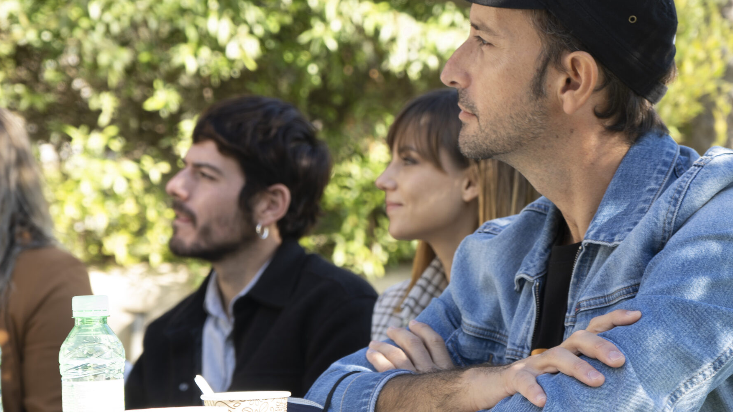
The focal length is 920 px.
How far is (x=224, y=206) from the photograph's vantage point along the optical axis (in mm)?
3400

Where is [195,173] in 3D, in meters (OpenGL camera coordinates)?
(-0.64, 0.12, -3.46)

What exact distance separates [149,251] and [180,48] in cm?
159

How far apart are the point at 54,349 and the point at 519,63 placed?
1.86 m

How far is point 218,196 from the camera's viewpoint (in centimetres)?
341

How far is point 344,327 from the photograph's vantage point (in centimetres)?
302

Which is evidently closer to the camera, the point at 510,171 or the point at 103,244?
the point at 510,171

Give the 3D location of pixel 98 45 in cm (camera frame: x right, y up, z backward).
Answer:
(-171, 103, -589)

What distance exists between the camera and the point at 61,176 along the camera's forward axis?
6.55 m

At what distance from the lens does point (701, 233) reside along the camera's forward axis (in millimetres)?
1515

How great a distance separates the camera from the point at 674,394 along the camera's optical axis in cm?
141

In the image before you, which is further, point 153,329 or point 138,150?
point 138,150

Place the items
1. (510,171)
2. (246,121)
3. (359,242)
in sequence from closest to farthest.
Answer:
(510,171) < (246,121) < (359,242)

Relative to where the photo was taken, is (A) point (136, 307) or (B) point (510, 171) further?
(A) point (136, 307)

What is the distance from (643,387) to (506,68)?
0.80 m

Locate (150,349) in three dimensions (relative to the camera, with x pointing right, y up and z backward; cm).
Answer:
(-78, -52, -332)

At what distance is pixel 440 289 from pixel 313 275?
45cm

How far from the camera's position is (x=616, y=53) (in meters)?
1.86

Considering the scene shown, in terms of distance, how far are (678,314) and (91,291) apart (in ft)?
6.99

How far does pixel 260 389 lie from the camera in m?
2.96

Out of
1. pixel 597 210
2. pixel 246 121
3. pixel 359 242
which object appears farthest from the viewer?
pixel 359 242

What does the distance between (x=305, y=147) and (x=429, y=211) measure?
71 cm

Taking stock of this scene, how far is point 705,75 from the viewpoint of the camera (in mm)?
4411
